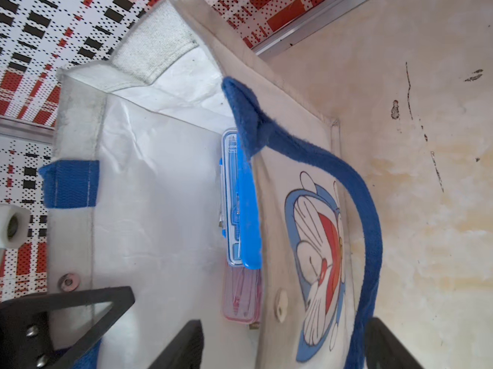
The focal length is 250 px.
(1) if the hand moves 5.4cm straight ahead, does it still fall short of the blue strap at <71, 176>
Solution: Yes
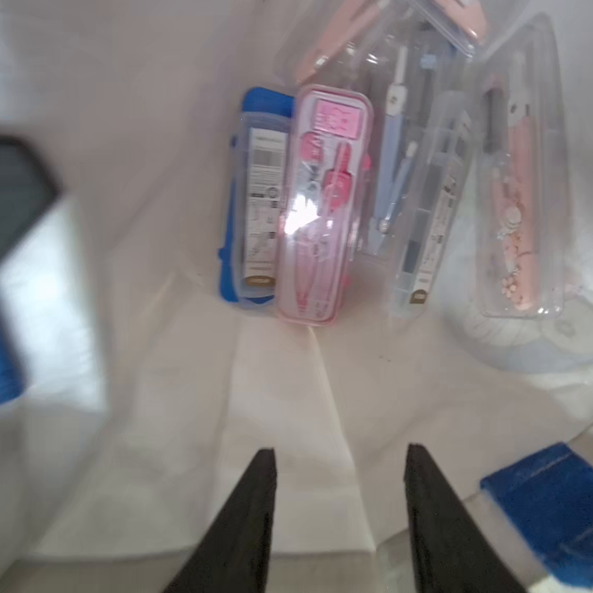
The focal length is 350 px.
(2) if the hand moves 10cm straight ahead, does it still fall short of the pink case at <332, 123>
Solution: Yes
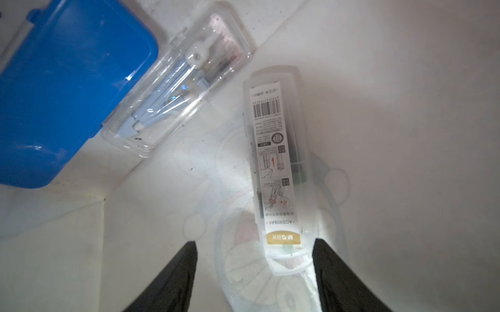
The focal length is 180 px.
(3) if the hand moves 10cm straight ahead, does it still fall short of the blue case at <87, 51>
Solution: No
